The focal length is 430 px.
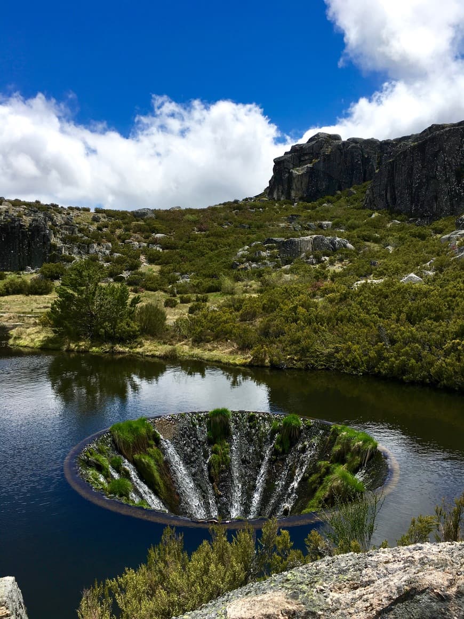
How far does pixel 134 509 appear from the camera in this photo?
11.2m

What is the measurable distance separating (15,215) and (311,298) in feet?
145

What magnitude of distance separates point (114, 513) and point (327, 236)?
5216 centimetres

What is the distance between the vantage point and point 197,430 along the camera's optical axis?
17141 mm

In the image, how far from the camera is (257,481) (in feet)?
50.8

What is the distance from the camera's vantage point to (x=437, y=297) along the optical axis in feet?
94.6

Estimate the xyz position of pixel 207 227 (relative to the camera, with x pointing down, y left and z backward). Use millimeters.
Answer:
(-14381, 4356, -76000)

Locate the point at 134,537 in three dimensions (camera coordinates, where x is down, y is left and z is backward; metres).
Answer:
(5.32, 2.29, -10.12)

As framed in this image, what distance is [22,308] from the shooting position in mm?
42500

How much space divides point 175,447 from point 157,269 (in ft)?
140

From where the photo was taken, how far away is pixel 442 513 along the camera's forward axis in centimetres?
887

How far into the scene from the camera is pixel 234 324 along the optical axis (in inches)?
1335

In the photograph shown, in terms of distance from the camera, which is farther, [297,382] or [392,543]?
[297,382]

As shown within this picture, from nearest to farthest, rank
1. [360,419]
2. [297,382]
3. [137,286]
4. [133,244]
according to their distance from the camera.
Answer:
[360,419]
[297,382]
[137,286]
[133,244]

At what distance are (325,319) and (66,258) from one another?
39501mm

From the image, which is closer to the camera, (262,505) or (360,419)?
(262,505)

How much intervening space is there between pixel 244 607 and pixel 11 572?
6.48 meters

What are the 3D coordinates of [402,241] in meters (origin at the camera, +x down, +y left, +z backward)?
(-8.19, -20.68, -52.50)

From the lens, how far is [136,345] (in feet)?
110

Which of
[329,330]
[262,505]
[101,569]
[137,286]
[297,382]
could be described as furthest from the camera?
[137,286]

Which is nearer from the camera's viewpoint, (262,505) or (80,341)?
(262,505)

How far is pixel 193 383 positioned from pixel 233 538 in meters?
16.9

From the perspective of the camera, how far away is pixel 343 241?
54.5 m
